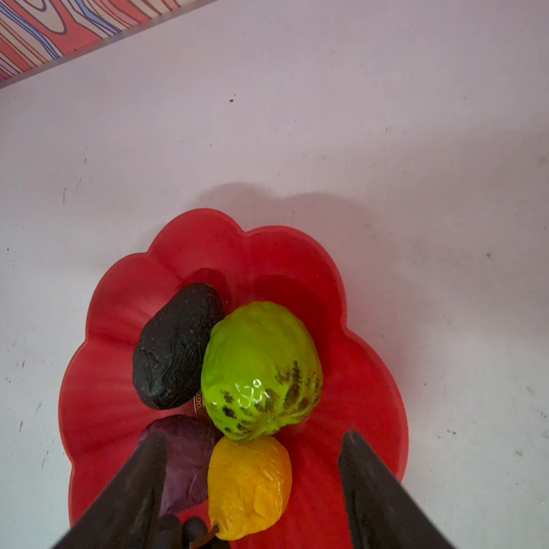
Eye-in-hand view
The blackish avocado seen at [173, 341] stays where it is. Does the lime-green lumpy fruit seen at [261, 367] need to be moved left or right to reach it? -> Left.
in the frame, does the red flower-shaped fruit bowl seen at [267, 264] sit left or right of the blackish avocado seen at [173, 341]? -> Right.
Is the lime-green lumpy fruit seen at [261, 367] wider than 3 cm in width? Yes or no? -> Yes.
Tell me the move, in the camera's own directions (left/right, up/down, forward/back), that brings the small crinkled purple ball seen at [191, 437] to where the lime-green lumpy fruit seen at [261, 367] is. Answer in cm. Round it. -> 5 cm right, 6 cm up and 5 cm back.
Looking at the picture, is the lime-green lumpy fruit seen at [261, 367] down or up from the red flower-shaped fruit bowl seen at [267, 264]? Just say which. -> Down.
Picture-wise, does getting the small crinkled purple ball seen at [191, 437] to the blackish avocado seen at [173, 341] require moving it down or up? -> Up.
